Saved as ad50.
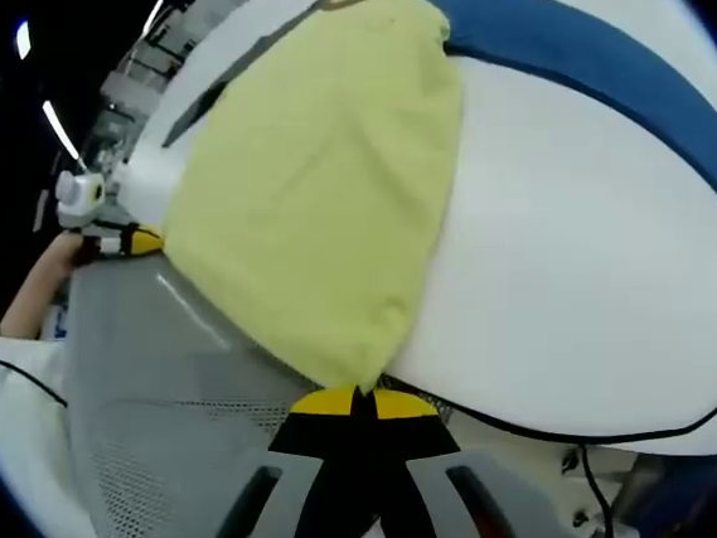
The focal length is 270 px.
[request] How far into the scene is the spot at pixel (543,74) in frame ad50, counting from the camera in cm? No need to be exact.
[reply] It's 10 cm away.
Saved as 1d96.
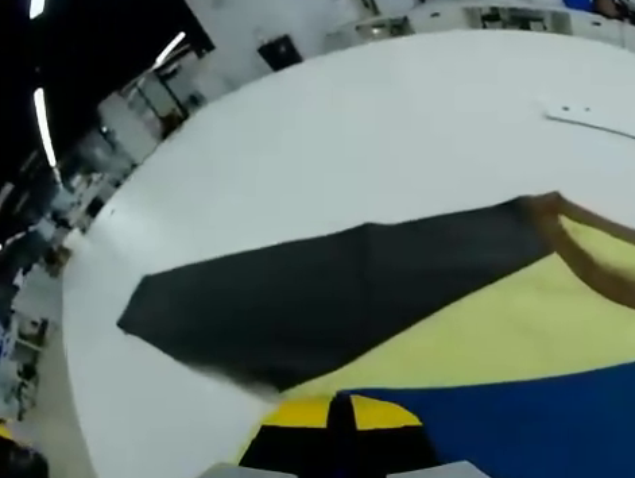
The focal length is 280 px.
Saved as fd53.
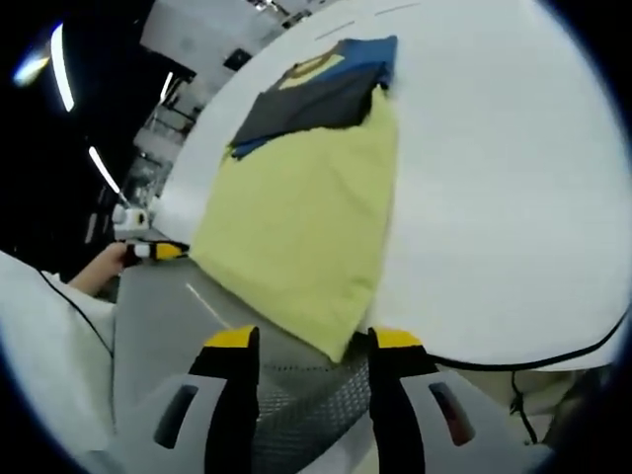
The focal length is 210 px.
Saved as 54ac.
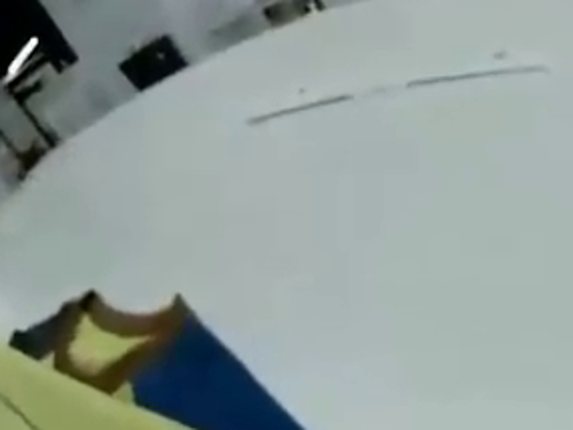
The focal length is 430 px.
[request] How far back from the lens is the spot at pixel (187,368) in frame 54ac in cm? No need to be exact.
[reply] Estimated at 18 cm.
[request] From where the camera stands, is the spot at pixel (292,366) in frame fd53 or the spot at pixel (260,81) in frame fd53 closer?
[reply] The spot at pixel (292,366) in frame fd53, by the look of it.
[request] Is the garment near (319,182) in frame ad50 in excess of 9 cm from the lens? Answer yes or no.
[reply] Yes.
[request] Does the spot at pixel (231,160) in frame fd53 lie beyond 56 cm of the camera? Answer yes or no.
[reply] No.
